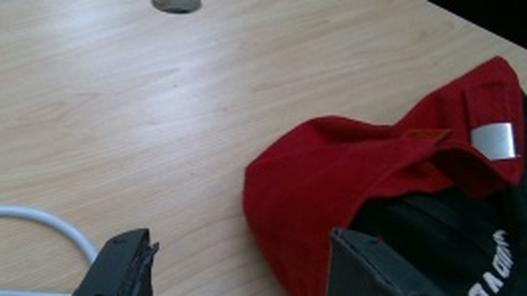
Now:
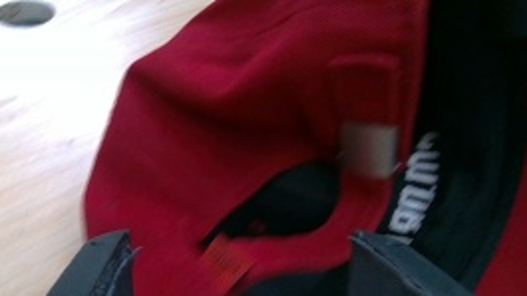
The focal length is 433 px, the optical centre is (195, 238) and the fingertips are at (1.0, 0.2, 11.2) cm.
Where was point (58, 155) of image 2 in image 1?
[218, 118]
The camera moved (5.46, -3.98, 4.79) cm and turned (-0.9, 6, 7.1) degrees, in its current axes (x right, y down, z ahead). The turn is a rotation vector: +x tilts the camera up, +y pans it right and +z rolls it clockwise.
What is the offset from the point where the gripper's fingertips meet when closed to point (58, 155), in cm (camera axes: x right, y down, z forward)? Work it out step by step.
Match in image 1: (218, 118)
Lens distortion: small
Without the rotation = (218, 118) rotated by (0.9, -6, -7.1) degrees = (157, 111)
Disparity in x = 157 - 58 = 99 px
Pixels from centre = 157 - 195 = -38 px
Depth = (focal length × move right - pixels from centre × move ahead) / disparity = (433 × 5.46 - (-38) × 4.79) / 99 = (2364.18 - (-182.02)) / 99 = 2546.2 / 99 = 25.7 cm
Right of the camera = (x - centre x) × depth / focal length = (58 - 195) × 25.7 / 433 = -8.1 cm
Down from the camera = (y - centre y) × depth / focal length = (155 - 238) × 25.7 / 433 = -4.9 cm
Offset = (right, down, depth) - fingertips = (-8.1, -4.9, 25.7) - (1.0, 0.2, 11.2) = (-9.1, -5.1, 14.5) cm
Between the fingers? no
